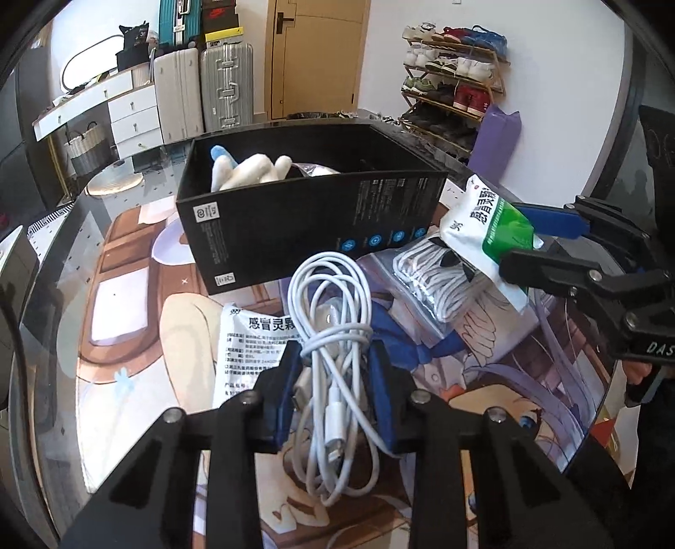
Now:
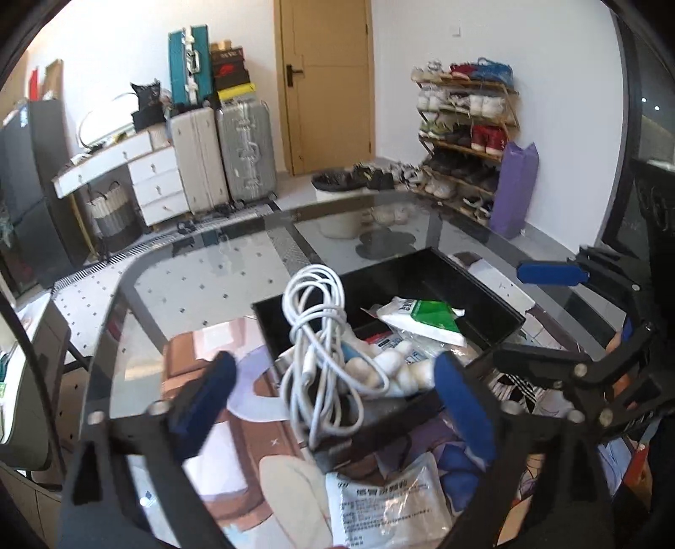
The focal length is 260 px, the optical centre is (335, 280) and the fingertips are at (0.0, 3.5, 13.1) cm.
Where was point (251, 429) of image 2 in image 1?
[166, 272]
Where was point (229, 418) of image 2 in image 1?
[151, 264]
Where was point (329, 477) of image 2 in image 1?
[225, 310]
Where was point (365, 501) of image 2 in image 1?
[258, 339]
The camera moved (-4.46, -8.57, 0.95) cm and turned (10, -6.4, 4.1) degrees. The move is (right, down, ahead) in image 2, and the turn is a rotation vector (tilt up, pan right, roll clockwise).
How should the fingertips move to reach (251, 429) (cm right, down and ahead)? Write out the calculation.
Match in image 1: (166, 272)
Lens distortion: too large to triangulate
Depth by eye: about 17.4 cm
Right of the camera: about -6.7 cm
Down from the camera: about 11.8 cm
From the fingertips = (right, down, depth) - fingertips = (-6.7, 11.8, 17.4) - (0.0, 3.5, 13.1) = (-6.7, 8.3, 4.3) cm
If I closed now, would that point be between the fingertips? no
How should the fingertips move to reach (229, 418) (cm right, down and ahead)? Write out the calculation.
Match in image 1: (151, 264)
Lens distortion: too large to triangulate
Depth by eye: about 18.0 cm
Right of the camera: about -8.8 cm
Down from the camera: about 11.4 cm
From the fingertips = (right, down, depth) - fingertips = (-8.8, 11.4, 18.0) - (0.0, 3.5, 13.1) = (-8.8, 7.9, 4.9) cm
If I closed now, would that point be between the fingertips? no
